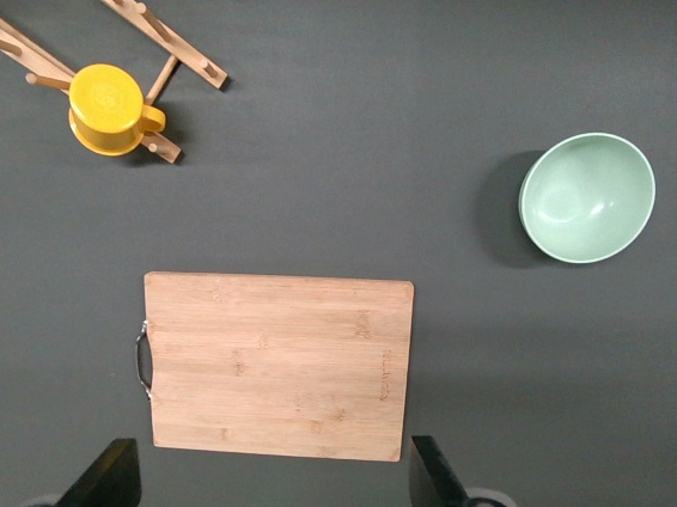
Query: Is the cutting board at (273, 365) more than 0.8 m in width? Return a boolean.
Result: False
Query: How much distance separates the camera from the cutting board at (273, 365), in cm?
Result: 59.0 cm.
